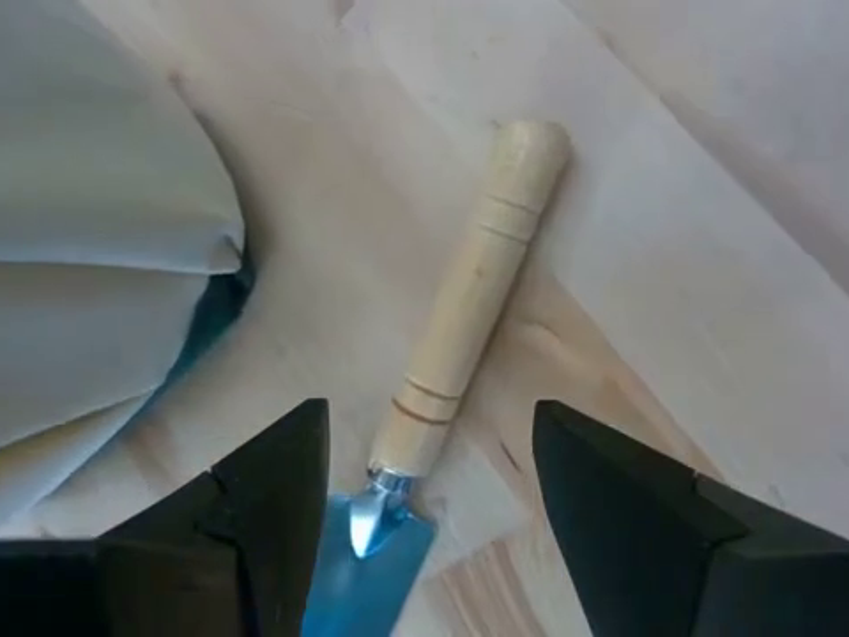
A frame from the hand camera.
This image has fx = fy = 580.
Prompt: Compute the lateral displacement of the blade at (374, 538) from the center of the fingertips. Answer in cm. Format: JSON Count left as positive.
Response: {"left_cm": 1.2}

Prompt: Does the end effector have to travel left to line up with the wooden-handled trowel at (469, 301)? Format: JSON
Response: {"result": false}

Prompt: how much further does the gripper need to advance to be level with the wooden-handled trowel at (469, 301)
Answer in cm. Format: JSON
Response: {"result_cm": 3.6}

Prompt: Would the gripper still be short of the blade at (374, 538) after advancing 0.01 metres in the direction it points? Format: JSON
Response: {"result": true}

